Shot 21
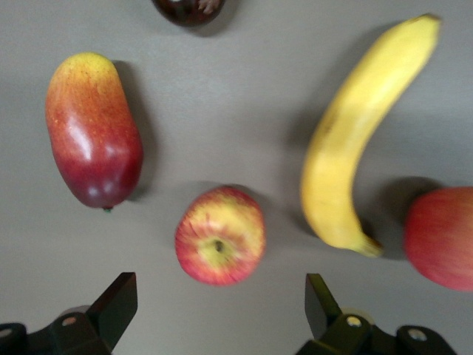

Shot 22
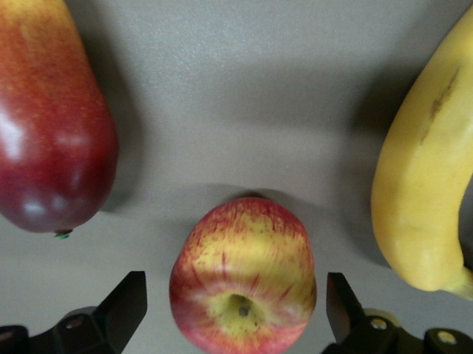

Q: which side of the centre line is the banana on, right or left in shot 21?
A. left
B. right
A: B.
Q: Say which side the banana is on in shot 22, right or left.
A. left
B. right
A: B.
